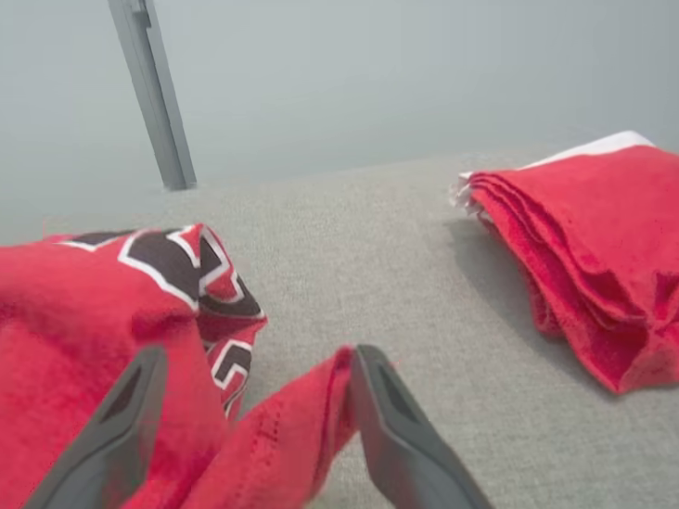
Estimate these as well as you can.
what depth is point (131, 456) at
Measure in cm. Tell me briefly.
Somewhere near 7.1cm.
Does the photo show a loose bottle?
no
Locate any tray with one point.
I can't spot any tray.
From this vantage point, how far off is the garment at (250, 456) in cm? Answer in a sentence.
That's 11.0cm.
